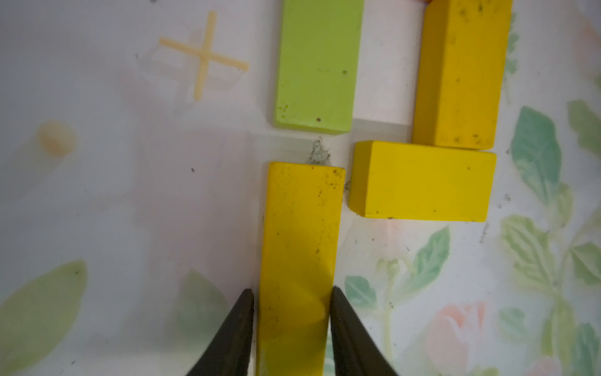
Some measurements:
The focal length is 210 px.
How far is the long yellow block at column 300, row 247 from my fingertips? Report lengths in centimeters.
2.9 centimeters from the fingertips.
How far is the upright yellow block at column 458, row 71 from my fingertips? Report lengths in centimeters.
11.6 centimeters from the fingertips.
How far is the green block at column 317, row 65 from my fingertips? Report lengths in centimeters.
9.3 centimeters from the fingertips.
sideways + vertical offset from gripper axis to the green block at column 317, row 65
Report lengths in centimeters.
Aligning the claw with the green block at column 317, row 65 in the gripper's frame takes 0.8 centimeters to the right and 8.9 centimeters up.
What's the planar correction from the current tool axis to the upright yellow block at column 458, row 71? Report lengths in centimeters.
The gripper should go 6.8 centimeters to the right and 8.7 centimeters up.
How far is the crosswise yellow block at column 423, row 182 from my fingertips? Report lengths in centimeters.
7.5 centimeters from the fingertips.
